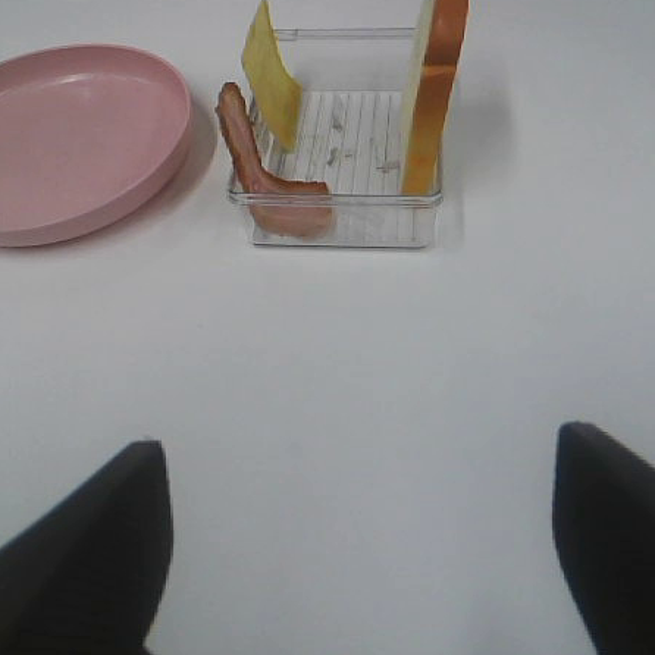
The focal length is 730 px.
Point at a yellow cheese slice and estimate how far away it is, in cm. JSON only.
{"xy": [276, 90], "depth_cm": 53.2}
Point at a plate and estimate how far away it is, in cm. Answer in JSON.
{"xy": [44, 149], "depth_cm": 55.0}
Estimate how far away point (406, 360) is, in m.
0.418
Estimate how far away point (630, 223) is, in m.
0.477
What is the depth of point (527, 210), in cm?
49.0
